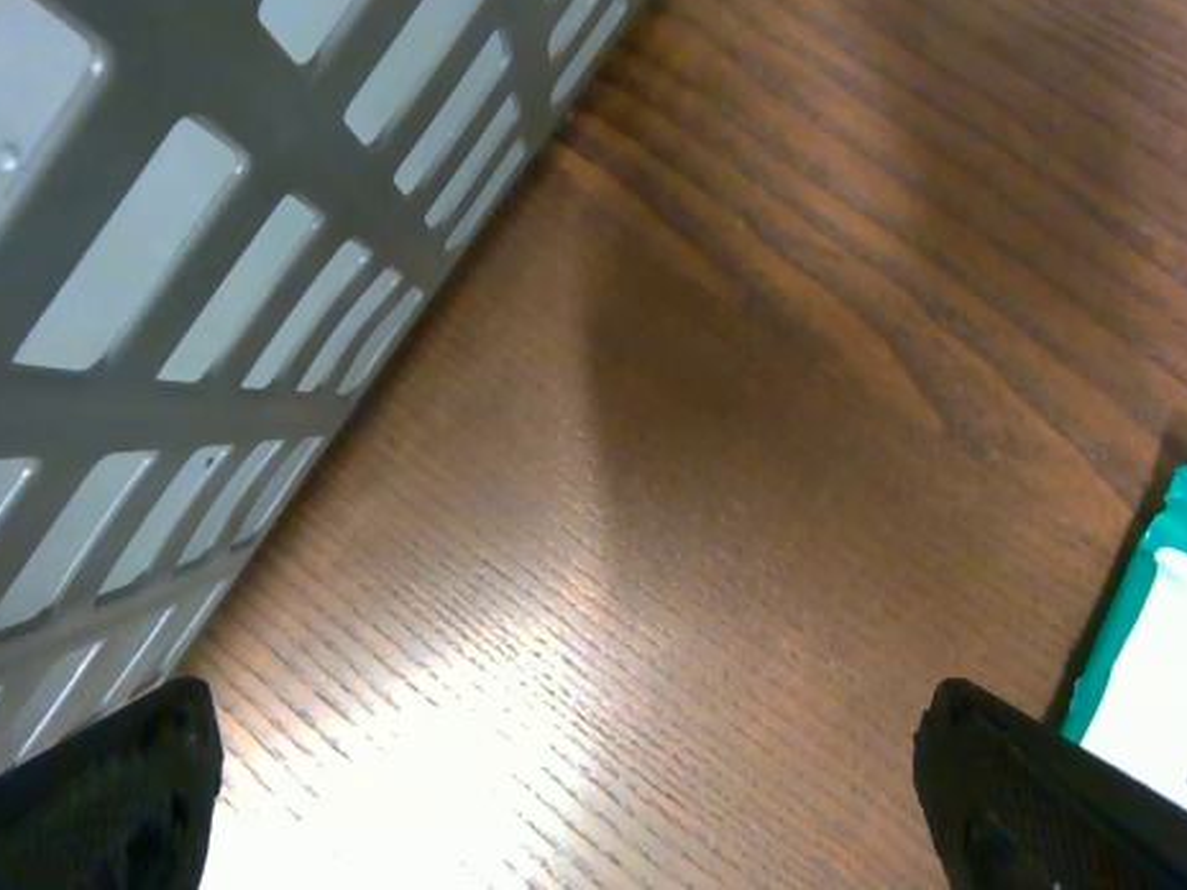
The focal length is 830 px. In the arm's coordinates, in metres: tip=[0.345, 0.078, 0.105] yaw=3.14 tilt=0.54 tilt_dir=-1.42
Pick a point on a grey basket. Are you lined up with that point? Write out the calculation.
Grey basket: at (3, 561)
Going straight down, the gripper lands at: (602, 601)
Offset right in the picture ≈ -0.075 m
Offset up in the picture ≈ 0.017 m
Picture right, in the arm's axes = (cos(yaw), sin(yaw)) = (cos(3.14), sin(3.14)) = (-1.000, 0.002)
Picture up, in the arm's axes = (-sin(yaw), cos(yaw)) = (-0.002, -1.000)
Move = offset right · picture right + offset up · picture up = -0.075 · (-1.000, 0.002) + 0.017 · (-0.002, -1.000) = (0.075, -0.017) m
New position = tip + move = (0.345, 0.078) + (0.075, -0.017) = (0.420, 0.061) m
Distance to move = √(0.075² + (-0.017)²) = 0.077 m
Lined up (within 0.02 m)? 0.077 ≥ 0.02, so no
